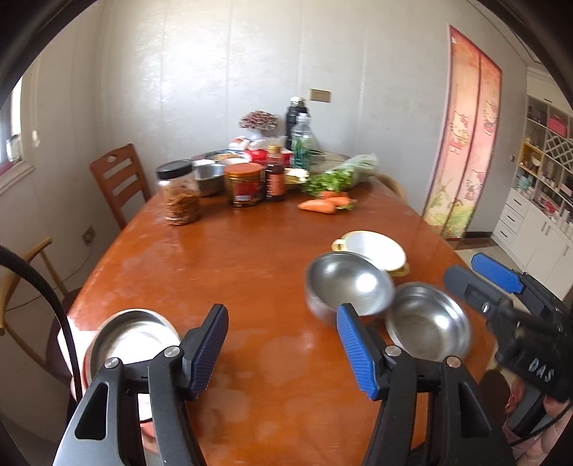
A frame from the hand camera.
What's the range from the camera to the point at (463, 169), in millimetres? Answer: 1389
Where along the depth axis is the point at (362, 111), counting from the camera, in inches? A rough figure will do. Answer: 43
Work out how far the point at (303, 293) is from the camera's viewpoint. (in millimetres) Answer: 332
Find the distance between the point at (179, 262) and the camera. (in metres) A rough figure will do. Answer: 0.38
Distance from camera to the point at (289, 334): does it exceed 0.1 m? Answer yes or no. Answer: Yes
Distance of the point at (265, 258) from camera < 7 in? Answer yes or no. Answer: No
